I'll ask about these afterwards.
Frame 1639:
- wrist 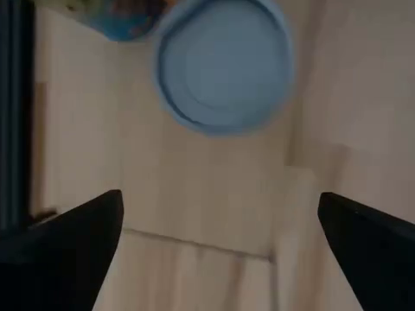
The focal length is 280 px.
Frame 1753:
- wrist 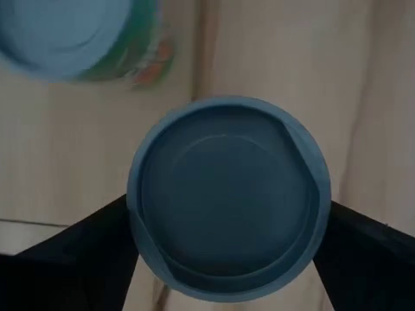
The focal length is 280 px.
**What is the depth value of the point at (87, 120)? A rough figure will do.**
~22cm

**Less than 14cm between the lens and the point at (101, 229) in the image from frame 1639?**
Yes

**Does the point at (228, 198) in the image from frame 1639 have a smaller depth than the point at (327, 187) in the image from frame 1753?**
No

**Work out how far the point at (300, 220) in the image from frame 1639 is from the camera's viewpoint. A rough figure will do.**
~24cm

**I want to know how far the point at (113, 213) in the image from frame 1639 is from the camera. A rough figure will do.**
~9cm

